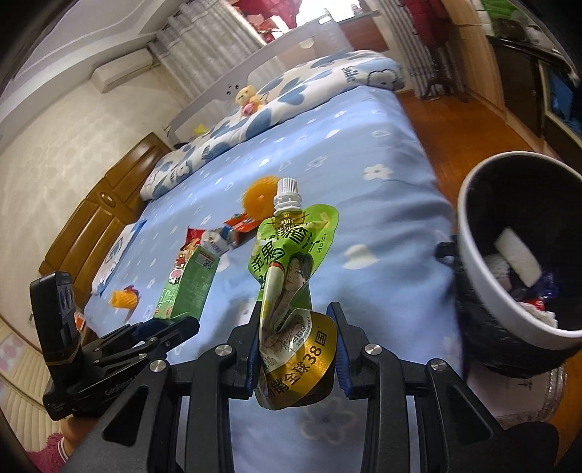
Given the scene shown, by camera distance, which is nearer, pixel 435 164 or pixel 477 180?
pixel 477 180

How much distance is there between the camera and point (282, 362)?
0.086 metres

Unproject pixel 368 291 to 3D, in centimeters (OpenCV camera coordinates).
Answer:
(6.5, 3.7, 18.9)

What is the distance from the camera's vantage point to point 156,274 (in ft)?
1.891

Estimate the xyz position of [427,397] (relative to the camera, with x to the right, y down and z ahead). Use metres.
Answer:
(0.047, 0.052, 0.056)

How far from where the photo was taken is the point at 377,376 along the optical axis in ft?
0.211

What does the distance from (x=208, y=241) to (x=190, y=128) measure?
1.933m

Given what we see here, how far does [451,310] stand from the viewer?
0.565ft

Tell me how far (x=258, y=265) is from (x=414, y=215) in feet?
0.673

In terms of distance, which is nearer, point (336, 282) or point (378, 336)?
point (378, 336)

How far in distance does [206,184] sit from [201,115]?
1.233 m

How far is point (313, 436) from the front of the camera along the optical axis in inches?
5.00

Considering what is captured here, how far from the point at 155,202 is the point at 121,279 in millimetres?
853

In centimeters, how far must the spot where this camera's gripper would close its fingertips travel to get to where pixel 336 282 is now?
8.6

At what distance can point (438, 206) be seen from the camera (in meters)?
0.262

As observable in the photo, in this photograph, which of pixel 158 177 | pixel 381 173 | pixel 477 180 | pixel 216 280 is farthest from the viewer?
pixel 158 177

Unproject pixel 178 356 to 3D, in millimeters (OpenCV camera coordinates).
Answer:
(-164, 150, 261)

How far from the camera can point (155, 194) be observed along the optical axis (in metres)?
1.495

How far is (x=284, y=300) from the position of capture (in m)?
0.102

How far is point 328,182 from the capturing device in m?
0.322

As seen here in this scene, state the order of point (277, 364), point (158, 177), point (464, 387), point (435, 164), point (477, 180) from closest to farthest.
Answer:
1. point (464, 387)
2. point (277, 364)
3. point (477, 180)
4. point (435, 164)
5. point (158, 177)

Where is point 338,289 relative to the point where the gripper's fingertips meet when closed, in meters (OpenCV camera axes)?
(0.039, -0.001, 0.071)

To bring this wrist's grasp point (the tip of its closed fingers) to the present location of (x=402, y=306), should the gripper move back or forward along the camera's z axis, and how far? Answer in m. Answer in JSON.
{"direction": "forward", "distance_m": 0.047}

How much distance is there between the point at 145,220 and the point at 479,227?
5.524 feet

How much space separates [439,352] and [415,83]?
2226 millimetres

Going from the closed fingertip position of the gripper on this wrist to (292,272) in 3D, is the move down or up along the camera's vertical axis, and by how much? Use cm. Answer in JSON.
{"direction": "up", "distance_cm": 2.6}

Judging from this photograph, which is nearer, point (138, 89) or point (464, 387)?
point (464, 387)
